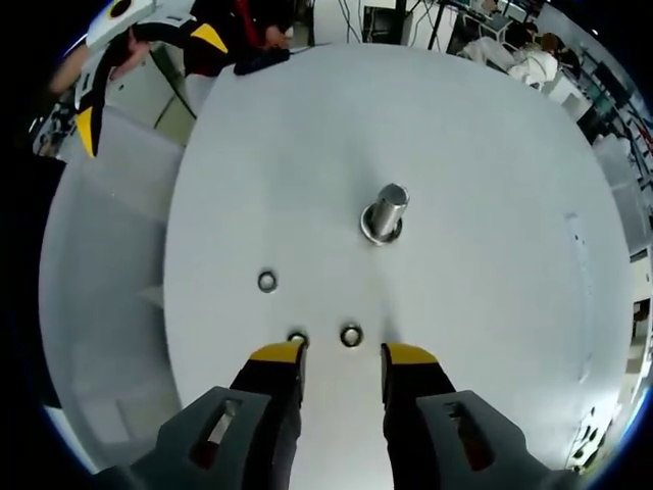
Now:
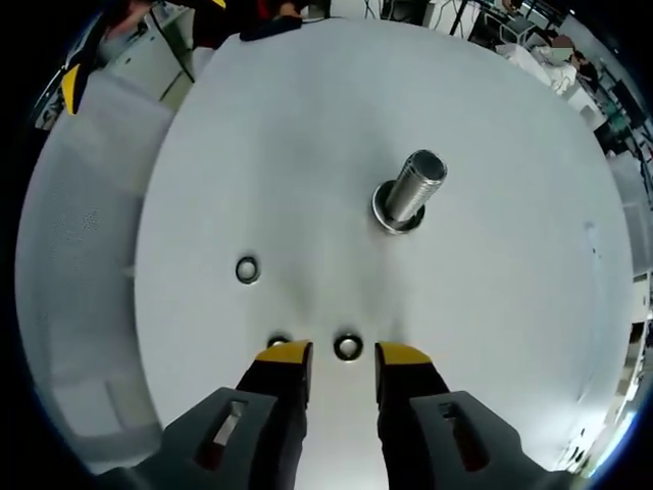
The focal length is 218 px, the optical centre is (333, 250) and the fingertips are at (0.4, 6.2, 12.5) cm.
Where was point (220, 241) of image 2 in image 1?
[241, 259]
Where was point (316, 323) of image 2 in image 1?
[326, 320]
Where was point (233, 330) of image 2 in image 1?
[257, 330]
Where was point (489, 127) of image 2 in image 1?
[462, 136]
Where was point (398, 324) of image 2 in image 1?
[390, 321]
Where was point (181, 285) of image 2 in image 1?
[208, 297]
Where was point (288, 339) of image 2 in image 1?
[304, 334]
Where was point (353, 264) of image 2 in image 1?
[350, 272]
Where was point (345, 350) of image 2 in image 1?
[349, 339]
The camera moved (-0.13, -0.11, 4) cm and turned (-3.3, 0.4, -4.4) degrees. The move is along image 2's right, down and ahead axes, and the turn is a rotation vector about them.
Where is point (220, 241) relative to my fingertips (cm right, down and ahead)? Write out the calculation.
In image 1: (241, 259)
Lens distortion: too large to triangulate
Depth by eye ≈ 14.4 cm
Right of the camera ≈ -8.3 cm
Down from the camera ≈ -0.6 cm
Offset = (right, down, depth) − fingertips = (-8.3, -0.6, 14.4) − (0.4, 6.2, 12.5) = (-8.7, -6.8, 1.9) cm
If I closed now, would that point be between the fingertips? no
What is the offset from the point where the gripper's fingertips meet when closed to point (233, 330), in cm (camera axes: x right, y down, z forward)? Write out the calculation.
In image 1: (257, 330)
Lens distortion: large, but it mostly cancels out here
Without the rotation = (257, 330) rotated by (3.3, -0.4, 4.4) degrees = (251, 310)
Disparity in y = 310 − 330 = -20 px
Pixels from centre = 310 − 250 = 60 px
Depth = (focal length × move down − pixels from centre × move ahead) ÷ disparity = (218 × (-0.11) − 60 × 4) ÷ (-20) = (-23.98 − 240) ÷ (-20) = -263.98 ÷ (-20) = 13.2 cm
Right of the camera ≈ -7.0 cm
Down from the camera ≈ 5.6 cm
Offset = (right, down, depth) − fingertips = (-7.0, 5.6, 13.2) − (0.4, 6.2, 12.5) = (-7.4, -0.6, 0.7) cm
If I closed now, would that point be between the fingertips? no
